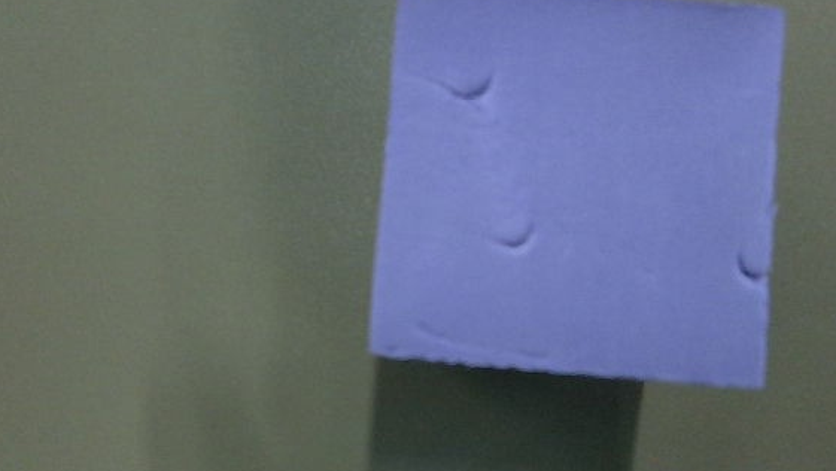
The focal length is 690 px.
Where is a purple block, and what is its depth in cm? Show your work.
Location: (577, 204)
Opposite edges: (386, 168), (772, 198)
Size in the image = sqrt((772 - 386)^2 + (198 - 168)^2) = 387 px
Actual size: about 6.0 cm
Depth = focal length * actual size / size in the image = 690 * 6.0 / 387 = 10.7 cm
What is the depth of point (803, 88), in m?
0.17
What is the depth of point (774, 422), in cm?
16.4
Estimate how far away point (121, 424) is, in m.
0.17
